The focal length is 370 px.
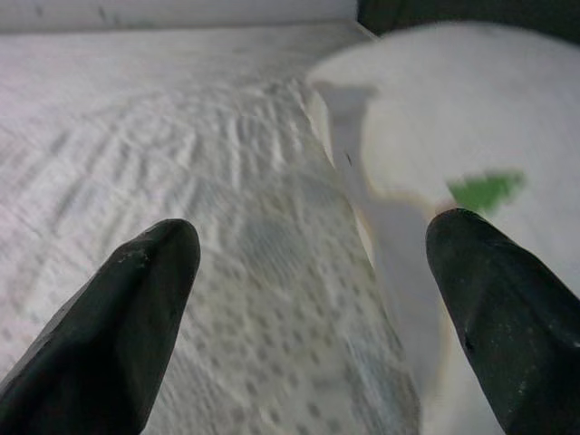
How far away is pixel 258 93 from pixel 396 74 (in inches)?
15.09

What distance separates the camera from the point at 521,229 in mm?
211

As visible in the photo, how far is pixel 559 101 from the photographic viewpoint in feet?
0.885

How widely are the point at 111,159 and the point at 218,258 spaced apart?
27.1 cm

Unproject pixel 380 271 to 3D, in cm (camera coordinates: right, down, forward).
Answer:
(7.7, 4.7, 32.4)

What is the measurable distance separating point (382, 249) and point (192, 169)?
0.295 metres

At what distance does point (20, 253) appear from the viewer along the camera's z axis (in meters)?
0.377

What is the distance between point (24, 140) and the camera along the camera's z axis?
57.8cm

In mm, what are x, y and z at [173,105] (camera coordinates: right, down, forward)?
(-217, -205, 674)

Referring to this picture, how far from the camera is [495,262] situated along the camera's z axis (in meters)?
0.073

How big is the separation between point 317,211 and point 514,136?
21.9 centimetres

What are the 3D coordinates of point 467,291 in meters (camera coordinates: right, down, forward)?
(0.039, 0.016, 0.082)

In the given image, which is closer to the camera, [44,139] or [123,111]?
[44,139]

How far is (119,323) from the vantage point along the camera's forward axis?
61mm

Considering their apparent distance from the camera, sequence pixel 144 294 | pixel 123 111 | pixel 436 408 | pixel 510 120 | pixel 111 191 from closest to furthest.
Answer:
pixel 144 294, pixel 436 408, pixel 510 120, pixel 111 191, pixel 123 111

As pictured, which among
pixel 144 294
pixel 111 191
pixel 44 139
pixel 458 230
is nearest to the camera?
pixel 144 294

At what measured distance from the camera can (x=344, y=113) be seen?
0.437 meters

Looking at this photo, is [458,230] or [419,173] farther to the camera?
[419,173]

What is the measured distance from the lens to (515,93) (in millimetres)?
288

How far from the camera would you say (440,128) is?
29.6cm

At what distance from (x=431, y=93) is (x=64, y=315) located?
339 mm

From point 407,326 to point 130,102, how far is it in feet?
2.109

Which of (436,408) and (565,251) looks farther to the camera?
(436,408)
